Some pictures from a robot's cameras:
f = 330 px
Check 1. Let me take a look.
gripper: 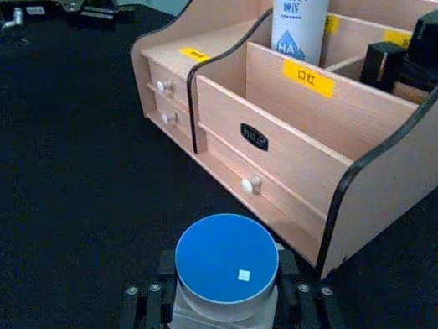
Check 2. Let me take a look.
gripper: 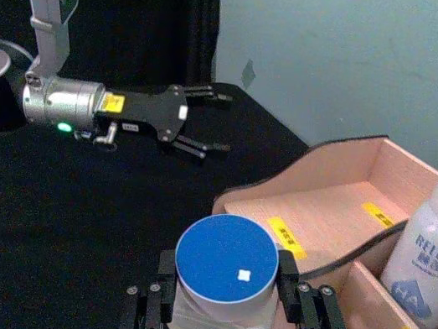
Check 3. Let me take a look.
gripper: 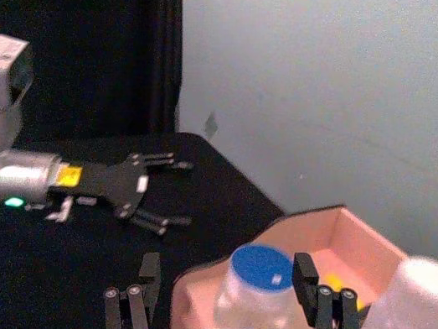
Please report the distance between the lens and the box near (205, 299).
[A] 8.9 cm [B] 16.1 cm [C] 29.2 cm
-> C
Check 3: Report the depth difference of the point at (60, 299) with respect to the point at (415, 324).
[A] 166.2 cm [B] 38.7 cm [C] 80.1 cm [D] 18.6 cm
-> D
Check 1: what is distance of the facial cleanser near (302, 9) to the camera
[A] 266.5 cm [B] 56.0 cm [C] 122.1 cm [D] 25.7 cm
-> D
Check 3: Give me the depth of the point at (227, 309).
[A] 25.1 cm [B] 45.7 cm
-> A
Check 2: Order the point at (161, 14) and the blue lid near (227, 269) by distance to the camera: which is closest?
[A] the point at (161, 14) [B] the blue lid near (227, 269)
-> B
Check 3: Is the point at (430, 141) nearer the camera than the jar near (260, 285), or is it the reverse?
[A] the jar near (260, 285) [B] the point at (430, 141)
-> A
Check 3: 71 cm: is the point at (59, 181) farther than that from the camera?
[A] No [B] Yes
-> A
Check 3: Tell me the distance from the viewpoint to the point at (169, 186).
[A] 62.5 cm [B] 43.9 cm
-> A
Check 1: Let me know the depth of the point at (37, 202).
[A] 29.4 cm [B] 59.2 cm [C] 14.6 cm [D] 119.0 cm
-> A
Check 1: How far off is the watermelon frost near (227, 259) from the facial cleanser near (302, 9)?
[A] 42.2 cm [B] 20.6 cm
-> B
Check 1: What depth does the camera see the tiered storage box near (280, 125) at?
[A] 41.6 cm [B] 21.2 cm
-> B
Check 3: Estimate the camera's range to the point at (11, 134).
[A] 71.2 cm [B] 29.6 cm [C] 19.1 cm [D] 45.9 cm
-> B
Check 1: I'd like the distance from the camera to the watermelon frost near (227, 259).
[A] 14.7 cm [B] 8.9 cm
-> A
